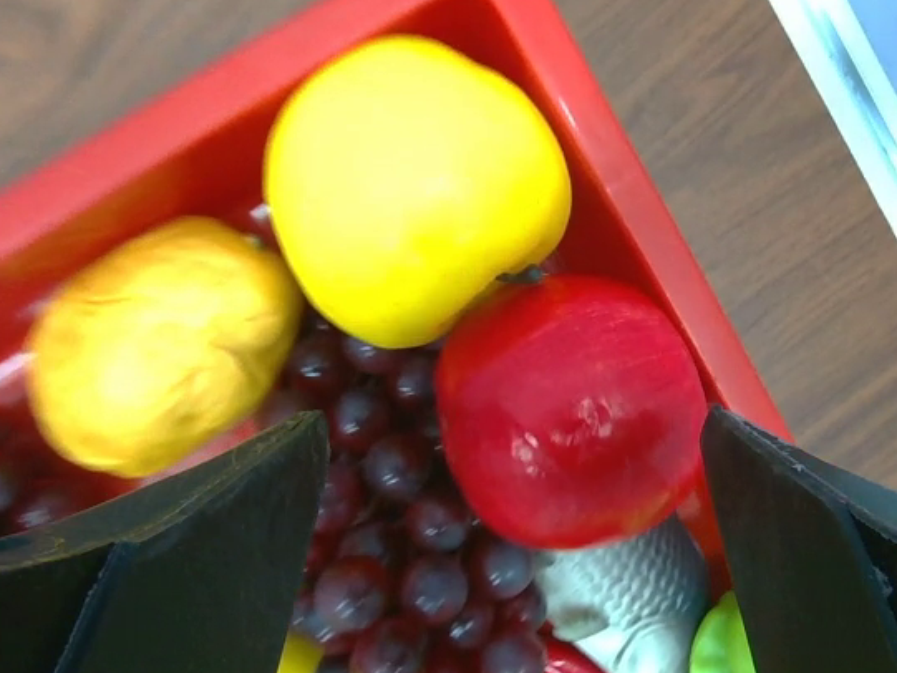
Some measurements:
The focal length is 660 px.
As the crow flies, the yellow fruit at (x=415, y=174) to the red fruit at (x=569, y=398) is 6.3 centimetres.
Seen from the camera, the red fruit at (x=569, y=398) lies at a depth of 15.8 centimetres.
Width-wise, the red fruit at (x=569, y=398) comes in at 6.8 centimetres.
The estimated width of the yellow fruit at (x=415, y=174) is 7.2 centimetres.
